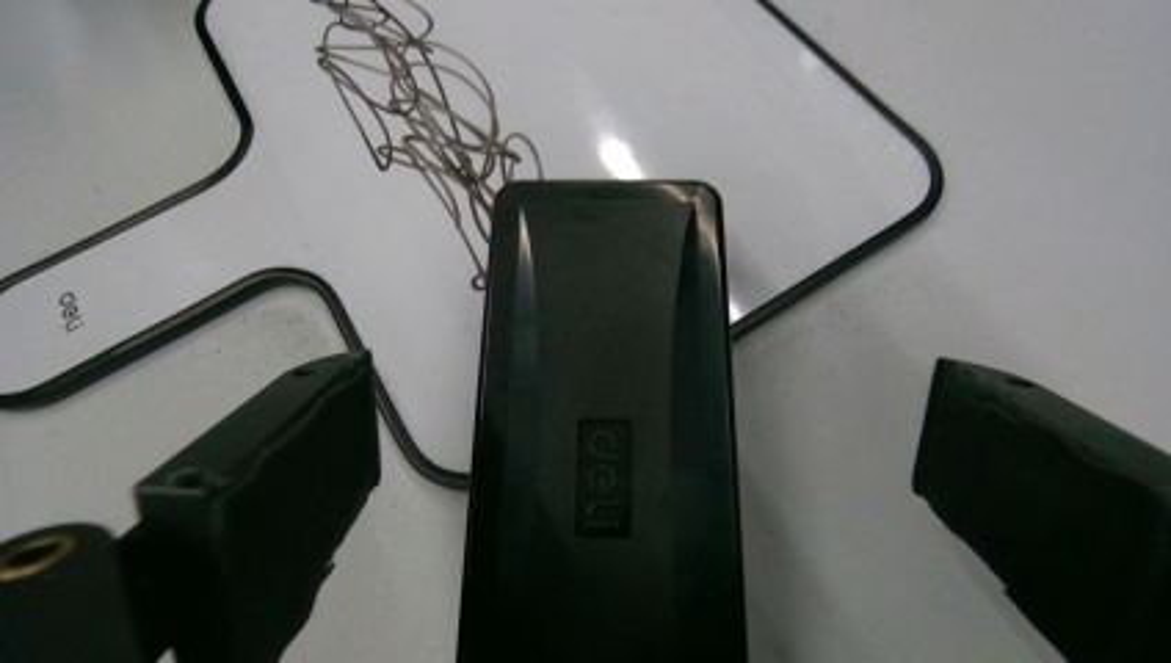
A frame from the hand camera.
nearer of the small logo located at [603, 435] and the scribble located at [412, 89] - the small logo
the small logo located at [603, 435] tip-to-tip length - 2.0 centimeters
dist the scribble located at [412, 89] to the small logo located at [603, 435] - 13.3 centimeters
